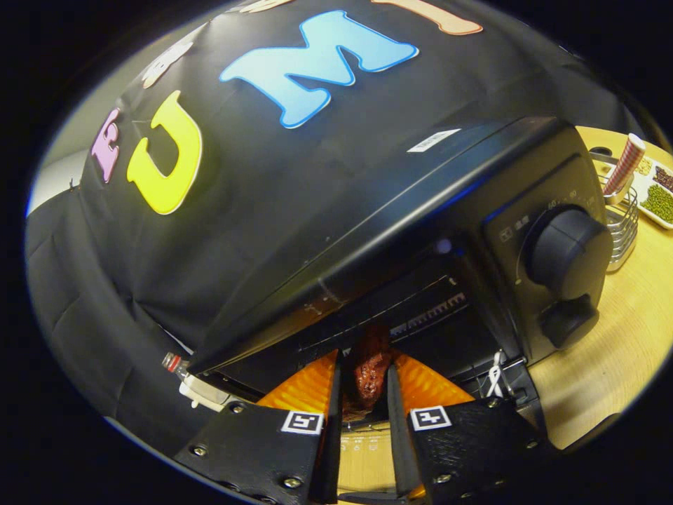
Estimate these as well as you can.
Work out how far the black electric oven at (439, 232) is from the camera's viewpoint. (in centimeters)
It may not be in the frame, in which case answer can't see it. Maybe 6.1cm.
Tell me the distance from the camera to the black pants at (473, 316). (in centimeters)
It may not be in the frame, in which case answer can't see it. can't see it
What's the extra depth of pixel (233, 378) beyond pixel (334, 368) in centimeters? Pixel (233, 378) sits 6.5cm further back.
